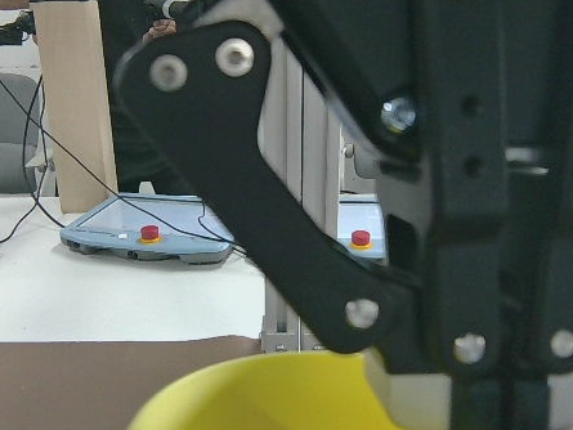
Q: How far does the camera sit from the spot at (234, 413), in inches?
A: about 5.7 inches
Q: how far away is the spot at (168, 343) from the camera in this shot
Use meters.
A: about 0.568 meters
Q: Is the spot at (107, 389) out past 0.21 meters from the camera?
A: yes
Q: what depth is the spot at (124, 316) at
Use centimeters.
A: about 81.0 centimeters
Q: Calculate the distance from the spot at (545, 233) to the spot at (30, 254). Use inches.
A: about 38.7 inches
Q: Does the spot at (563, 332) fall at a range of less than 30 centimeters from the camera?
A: yes
